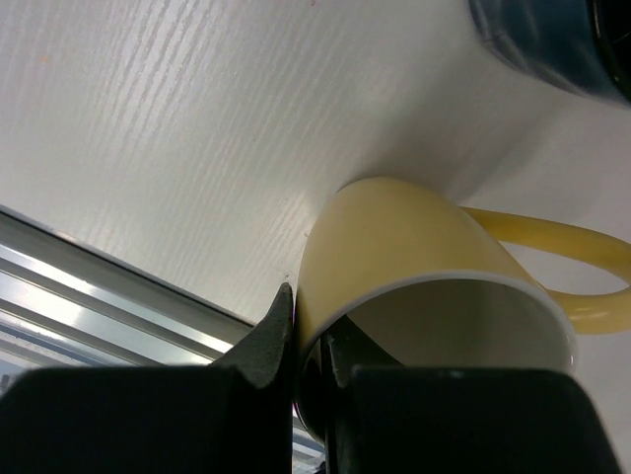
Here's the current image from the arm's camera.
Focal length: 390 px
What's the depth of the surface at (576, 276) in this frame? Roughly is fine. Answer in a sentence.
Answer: The surface at (576, 276) sits 9 inches from the camera.
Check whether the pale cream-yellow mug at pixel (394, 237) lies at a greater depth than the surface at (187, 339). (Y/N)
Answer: N
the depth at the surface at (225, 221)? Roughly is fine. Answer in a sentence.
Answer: Seen from the camera, the surface at (225, 221) lies at a depth of 8 inches.
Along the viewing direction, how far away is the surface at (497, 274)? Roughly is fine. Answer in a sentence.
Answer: The z-distance from the camera to the surface at (497, 274) is 4 inches.
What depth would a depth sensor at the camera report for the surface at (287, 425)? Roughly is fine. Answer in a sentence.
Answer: From the viewpoint of this photo, the surface at (287, 425) is 3 inches away.
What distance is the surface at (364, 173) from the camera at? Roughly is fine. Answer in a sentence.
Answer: Along the camera's viewing axis, the surface at (364, 173) is 7 inches out.
